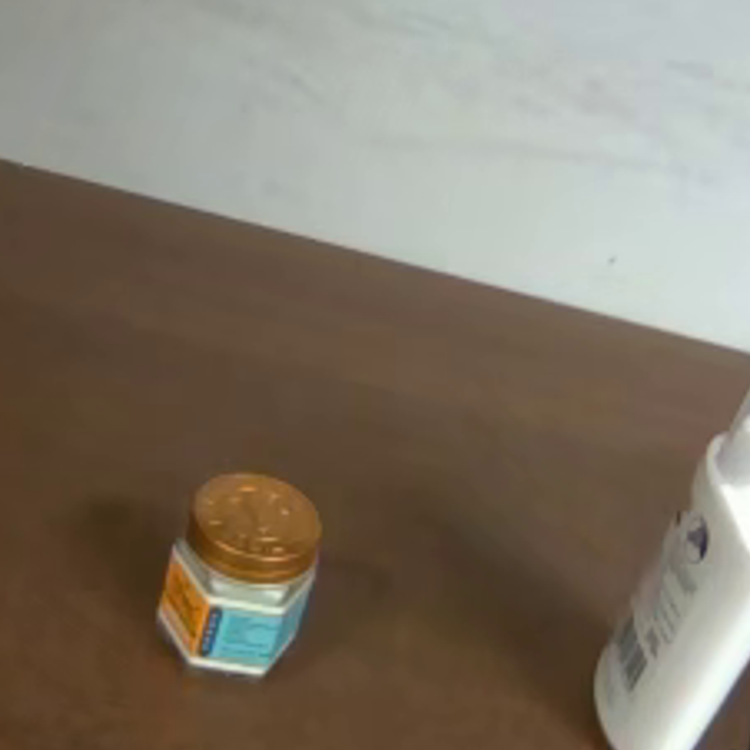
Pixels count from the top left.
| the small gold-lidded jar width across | 4.1 centimetres. |
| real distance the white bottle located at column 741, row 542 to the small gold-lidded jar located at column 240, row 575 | 13.3 centimetres. |
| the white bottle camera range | 28.1 centimetres. |
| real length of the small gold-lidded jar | 6.0 centimetres. |
